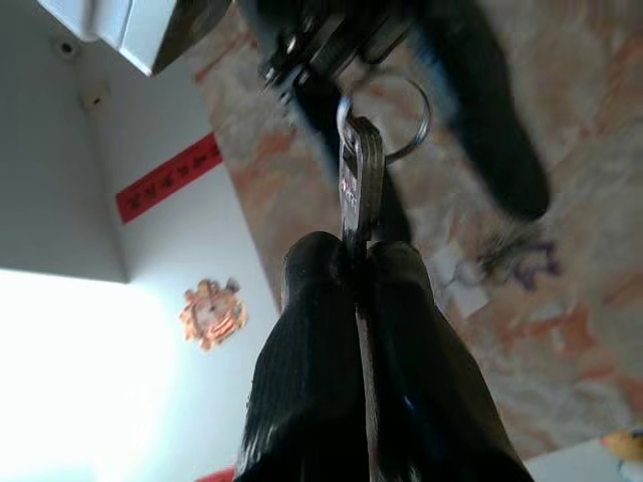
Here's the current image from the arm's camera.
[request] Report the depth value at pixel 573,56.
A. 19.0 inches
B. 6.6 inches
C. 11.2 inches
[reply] A
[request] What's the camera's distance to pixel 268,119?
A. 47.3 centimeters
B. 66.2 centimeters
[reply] B
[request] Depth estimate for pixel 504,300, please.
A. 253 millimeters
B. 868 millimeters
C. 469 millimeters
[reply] C
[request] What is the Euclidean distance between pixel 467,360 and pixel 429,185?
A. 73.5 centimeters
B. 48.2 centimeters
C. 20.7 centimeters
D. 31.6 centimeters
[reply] B
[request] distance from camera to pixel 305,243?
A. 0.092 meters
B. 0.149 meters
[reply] A
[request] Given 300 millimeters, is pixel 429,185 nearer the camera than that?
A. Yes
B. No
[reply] B
